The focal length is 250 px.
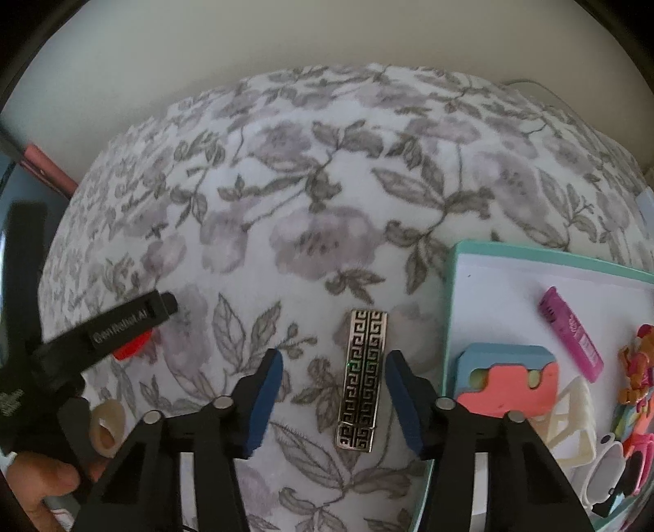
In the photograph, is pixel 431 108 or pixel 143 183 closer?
pixel 431 108

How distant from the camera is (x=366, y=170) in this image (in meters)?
0.182

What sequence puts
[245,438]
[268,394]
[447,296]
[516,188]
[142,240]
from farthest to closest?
1. [142,240]
2. [516,188]
3. [447,296]
4. [268,394]
5. [245,438]

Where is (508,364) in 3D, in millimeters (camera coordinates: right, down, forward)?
(95, 40, 106)

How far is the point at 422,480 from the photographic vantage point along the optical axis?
0.376 feet

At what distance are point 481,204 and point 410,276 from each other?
83 mm

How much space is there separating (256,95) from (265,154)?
0.152m

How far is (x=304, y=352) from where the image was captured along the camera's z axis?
153 millimetres

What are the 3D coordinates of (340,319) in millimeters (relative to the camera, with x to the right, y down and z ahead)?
(6, 19, 155)

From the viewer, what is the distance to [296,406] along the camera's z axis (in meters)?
0.144

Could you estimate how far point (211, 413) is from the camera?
2.73 inches

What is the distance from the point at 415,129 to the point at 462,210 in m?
0.094

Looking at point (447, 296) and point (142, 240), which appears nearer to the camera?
point (447, 296)

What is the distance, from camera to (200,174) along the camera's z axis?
0.695ft

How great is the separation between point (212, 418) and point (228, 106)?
14.84 inches

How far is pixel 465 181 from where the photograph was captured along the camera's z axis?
0.537 feet

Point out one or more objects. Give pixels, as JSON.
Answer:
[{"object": "pink stick", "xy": [570, 334]}, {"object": "teal-rimmed white tray", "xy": [454, 311]}, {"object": "white plug", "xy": [572, 418]}]

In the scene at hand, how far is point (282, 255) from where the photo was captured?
0.574 feet
